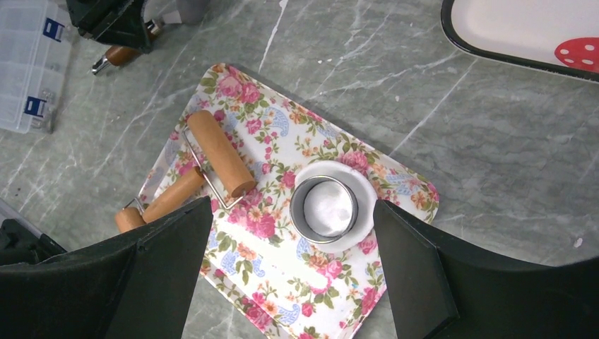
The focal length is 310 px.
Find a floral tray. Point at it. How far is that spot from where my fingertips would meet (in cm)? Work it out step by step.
Where the fingertips would meet: pixel (293, 206), depth ≈ 14.9 cm
Floral tray: pixel (287, 282), depth ≈ 31.5 cm
Ahead = object depth - fingertip depth = 31.5 - 14.9 = 16.6 cm
Right of the fingertips ≈ -1.2 cm
Down from the fingertips ≈ 9.9 cm
Straight-line distance = √(ahead² + right² + down²) = √(16.6² + (-1.2)² + 9.9²) = 19.4 cm
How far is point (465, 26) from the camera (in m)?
0.28
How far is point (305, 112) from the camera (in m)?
0.32
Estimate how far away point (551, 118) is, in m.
0.25
